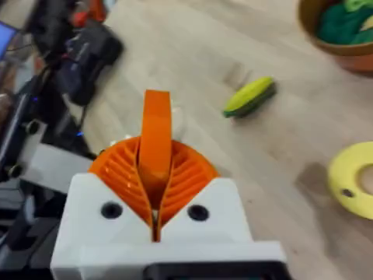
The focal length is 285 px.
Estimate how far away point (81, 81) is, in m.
0.830
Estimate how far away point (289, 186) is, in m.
0.406
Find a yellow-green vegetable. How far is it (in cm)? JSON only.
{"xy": [250, 95], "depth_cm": 45.9}
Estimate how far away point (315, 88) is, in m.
0.421
